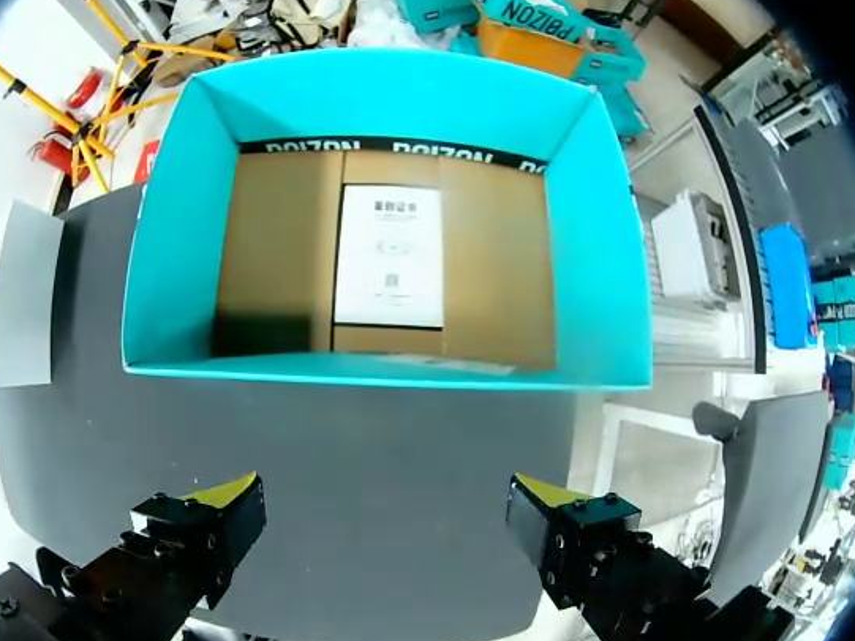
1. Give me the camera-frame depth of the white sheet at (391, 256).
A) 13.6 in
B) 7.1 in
A)
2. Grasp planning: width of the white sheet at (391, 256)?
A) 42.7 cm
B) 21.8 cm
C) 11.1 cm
C)
